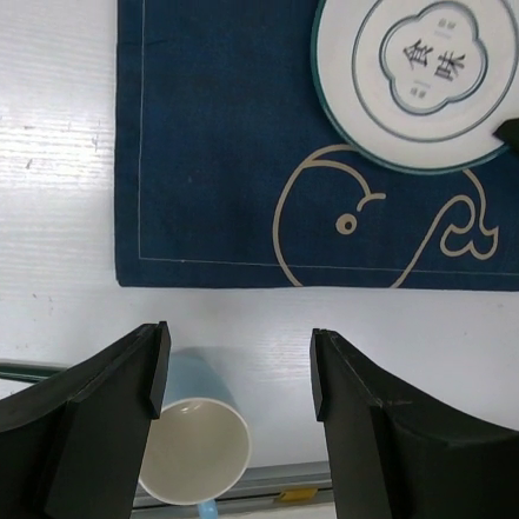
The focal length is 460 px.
Along where the gripper points, the separation between its tips and the light blue mug seen at (191,440) is 0.044 m.
Relative to the jaws, the side-to-side position of the light blue mug seen at (191,440) is 0.041 m to the left.
Compared with the jaws, the plate seen at (444,75) is off to the right.
